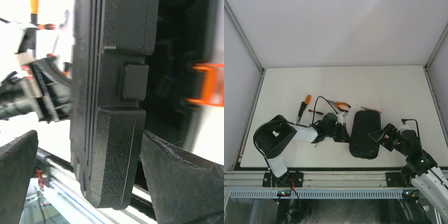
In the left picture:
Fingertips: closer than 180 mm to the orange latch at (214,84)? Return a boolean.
true
